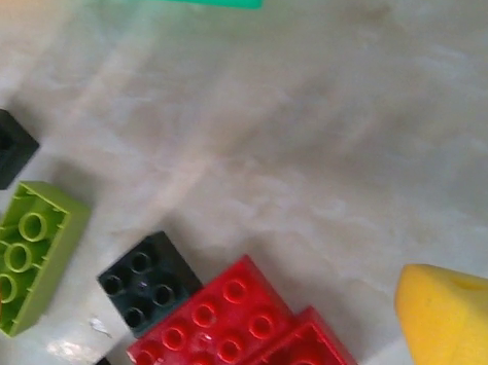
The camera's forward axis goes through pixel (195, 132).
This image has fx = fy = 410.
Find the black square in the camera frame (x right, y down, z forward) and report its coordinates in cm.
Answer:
[-2.0, 6.3, 17.0]
